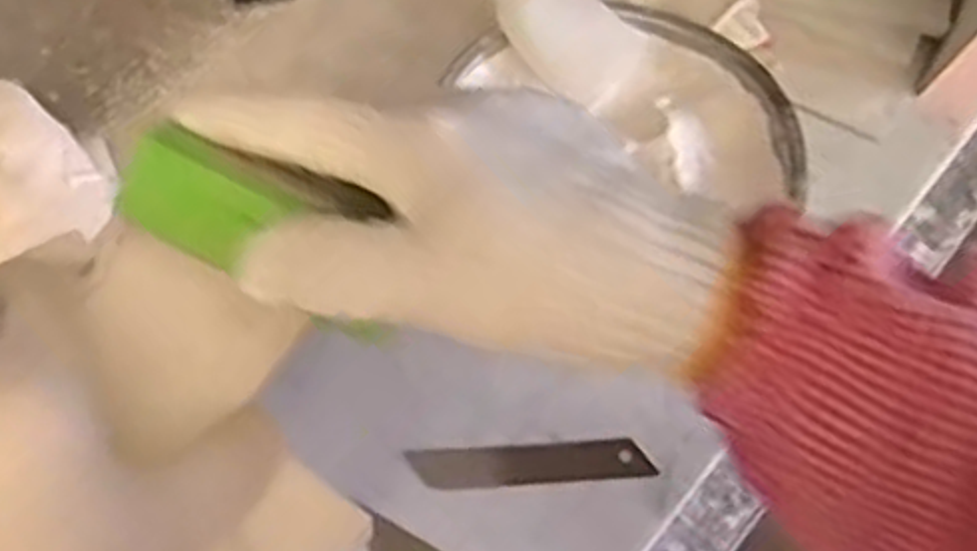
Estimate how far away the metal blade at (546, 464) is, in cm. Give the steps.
Edges: (413, 470), (649, 459)
Real span ≈ 9.9 cm
Span in the image = √((649 − 413)² + (470 − 459)²) = 236 px
Focal length ≈ 1210 px
Distance = focal length × real span ÷ span in the image = 1210 × 9.9 ÷ 236 = 50.8 cm
